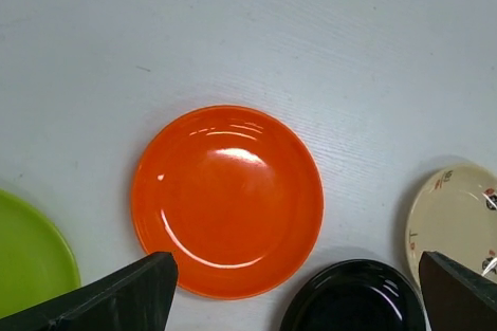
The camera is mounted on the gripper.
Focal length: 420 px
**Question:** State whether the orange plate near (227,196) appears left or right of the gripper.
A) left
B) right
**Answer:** A

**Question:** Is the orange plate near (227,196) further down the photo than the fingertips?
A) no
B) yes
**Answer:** A

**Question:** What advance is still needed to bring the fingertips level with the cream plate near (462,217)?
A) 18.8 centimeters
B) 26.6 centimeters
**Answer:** A

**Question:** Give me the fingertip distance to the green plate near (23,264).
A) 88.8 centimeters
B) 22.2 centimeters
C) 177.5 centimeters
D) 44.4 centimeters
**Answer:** B

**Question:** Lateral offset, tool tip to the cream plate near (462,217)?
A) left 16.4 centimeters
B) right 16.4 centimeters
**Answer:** B

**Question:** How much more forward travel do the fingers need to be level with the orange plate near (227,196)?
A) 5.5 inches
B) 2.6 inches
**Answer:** A

